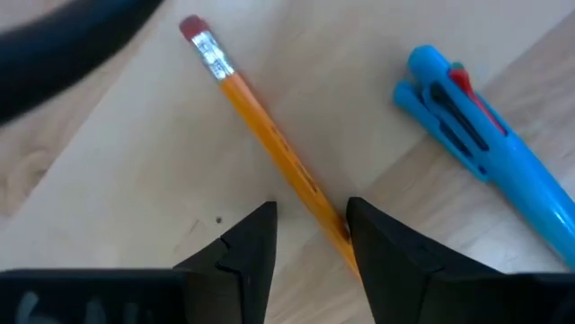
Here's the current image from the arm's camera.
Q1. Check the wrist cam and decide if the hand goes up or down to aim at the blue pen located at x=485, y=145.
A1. up

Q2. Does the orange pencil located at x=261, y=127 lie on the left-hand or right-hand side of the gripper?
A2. left

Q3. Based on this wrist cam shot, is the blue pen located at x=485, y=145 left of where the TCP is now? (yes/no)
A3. no

